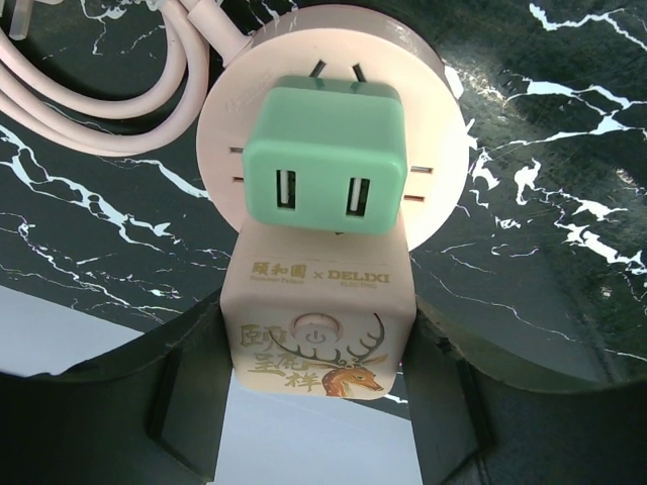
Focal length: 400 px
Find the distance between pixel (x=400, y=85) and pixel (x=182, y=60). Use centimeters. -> 8.2 centimeters
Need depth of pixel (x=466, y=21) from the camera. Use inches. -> 5.3 inches
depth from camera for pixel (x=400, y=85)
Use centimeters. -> 12.1 centimeters
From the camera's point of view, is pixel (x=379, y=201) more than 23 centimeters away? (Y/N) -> N
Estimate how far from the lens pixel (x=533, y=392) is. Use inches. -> 2.1 inches
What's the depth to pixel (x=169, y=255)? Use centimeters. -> 22.6 centimeters
